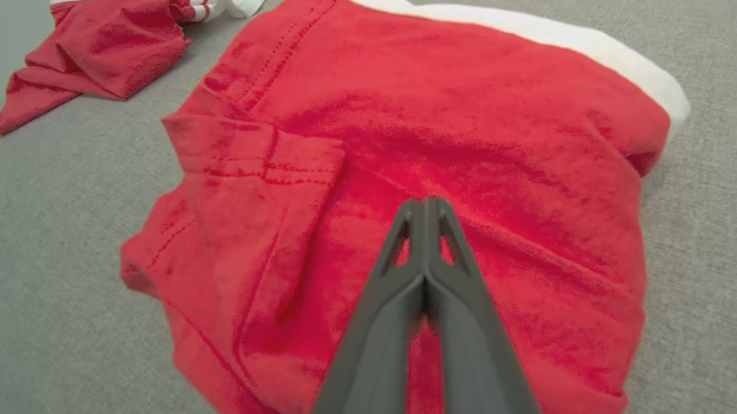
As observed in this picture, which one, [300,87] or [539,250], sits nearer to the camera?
[539,250]

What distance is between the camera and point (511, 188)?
0.125 m

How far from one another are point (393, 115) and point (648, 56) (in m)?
0.182

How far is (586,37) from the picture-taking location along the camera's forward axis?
0.141 metres

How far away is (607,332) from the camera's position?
11.4 cm

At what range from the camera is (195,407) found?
6.80 inches

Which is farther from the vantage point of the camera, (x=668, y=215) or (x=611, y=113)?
(x=668, y=215)

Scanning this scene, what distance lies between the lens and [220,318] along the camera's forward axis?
0.411 feet

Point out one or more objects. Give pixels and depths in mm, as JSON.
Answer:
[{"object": "folded red garment", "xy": [462, 93], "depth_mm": 135}]

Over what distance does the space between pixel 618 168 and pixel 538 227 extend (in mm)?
31

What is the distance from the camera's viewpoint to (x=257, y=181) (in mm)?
136

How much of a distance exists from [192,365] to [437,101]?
10.5 centimetres

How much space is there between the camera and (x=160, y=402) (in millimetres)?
179

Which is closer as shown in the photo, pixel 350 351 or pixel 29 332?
pixel 350 351

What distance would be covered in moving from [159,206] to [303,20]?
0.088 m

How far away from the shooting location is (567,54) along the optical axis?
136 millimetres

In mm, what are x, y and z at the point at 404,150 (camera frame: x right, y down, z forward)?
(12, -18, 136)

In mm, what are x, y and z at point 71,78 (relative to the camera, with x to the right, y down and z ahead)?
(-235, -103, 351)
